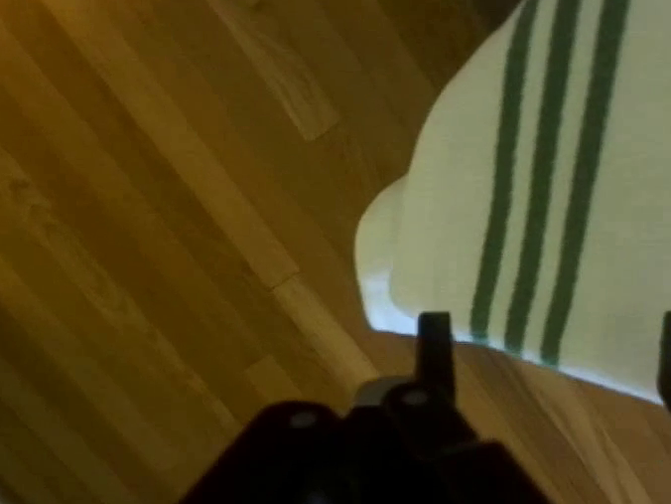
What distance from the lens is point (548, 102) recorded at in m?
0.189

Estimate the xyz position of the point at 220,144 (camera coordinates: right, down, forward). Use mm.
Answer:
(-143, -136, 957)

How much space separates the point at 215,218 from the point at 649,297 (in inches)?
33.22

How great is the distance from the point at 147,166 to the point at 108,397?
372 mm

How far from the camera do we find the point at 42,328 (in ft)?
3.653

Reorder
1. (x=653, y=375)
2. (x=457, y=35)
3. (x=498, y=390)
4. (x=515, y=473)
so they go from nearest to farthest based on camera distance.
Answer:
1. (x=515, y=473)
2. (x=653, y=375)
3. (x=457, y=35)
4. (x=498, y=390)

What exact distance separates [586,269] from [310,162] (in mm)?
759

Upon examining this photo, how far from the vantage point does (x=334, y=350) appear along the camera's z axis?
1.040 meters

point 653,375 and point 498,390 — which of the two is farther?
point 498,390

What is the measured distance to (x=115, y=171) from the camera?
3.283 ft

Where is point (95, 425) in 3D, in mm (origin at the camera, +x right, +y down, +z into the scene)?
(-360, 266, 1163)

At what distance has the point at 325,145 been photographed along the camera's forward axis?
0.929 m

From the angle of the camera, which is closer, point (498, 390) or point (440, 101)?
point (440, 101)

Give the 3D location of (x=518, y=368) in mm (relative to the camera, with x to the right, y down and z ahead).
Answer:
(252, 160, 978)

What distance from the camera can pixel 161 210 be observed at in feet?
3.307

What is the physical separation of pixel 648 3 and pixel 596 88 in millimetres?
24

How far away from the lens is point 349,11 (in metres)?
0.864

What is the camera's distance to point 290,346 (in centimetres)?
105.0

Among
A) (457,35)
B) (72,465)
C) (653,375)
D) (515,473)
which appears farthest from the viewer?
(72,465)

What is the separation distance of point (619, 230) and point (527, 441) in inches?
35.26

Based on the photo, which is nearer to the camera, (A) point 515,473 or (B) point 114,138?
(A) point 515,473

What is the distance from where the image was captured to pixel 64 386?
45.04 inches

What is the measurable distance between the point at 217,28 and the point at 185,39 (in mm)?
44
